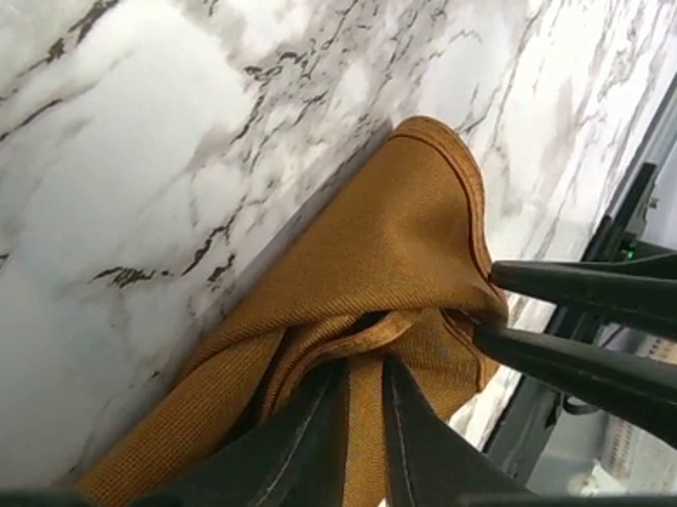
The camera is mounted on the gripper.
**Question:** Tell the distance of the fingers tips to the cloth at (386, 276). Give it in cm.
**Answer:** 2.9 centimetres.

